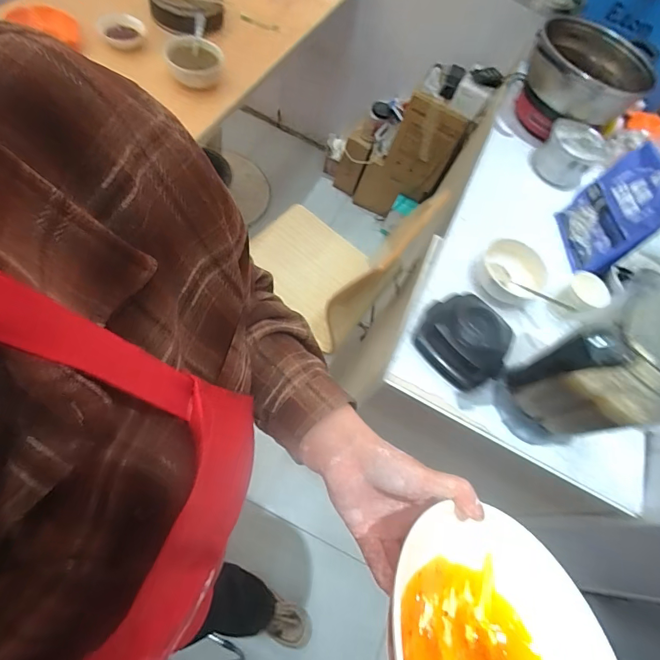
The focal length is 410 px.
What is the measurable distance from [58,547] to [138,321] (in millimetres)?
97

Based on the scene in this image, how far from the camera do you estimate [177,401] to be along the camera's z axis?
0.668 ft

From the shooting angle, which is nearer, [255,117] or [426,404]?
[426,404]

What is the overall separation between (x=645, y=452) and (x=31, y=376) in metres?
0.89

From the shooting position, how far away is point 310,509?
52.05 inches

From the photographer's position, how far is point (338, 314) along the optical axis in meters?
1.05

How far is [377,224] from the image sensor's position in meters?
1.96

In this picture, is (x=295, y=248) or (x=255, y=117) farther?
(x=255, y=117)

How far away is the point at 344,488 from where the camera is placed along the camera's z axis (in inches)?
12.34

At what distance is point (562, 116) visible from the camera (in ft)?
3.20

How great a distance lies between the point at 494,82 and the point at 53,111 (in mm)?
1596

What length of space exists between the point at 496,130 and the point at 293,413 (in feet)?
3.47

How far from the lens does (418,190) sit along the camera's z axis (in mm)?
1744

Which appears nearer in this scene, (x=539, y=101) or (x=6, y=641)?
(x=6, y=641)

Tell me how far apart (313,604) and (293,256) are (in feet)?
3.53

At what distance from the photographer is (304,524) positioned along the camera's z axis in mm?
1315

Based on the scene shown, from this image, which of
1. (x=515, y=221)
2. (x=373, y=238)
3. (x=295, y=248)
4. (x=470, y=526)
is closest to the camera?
(x=470, y=526)

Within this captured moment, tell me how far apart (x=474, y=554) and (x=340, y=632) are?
1155mm

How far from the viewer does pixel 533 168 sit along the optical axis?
3.440ft

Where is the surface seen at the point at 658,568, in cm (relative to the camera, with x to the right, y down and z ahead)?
(59.3, 43.0, 74.5)

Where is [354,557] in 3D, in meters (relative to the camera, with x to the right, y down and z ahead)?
(0.076, 0.708, 1.277)

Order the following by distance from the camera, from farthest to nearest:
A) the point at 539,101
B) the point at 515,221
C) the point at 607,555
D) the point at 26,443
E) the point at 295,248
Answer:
1. the point at 295,248
2. the point at 515,221
3. the point at 539,101
4. the point at 607,555
5. the point at 26,443

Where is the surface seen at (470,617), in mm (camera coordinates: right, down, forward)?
(108, 220, 316)
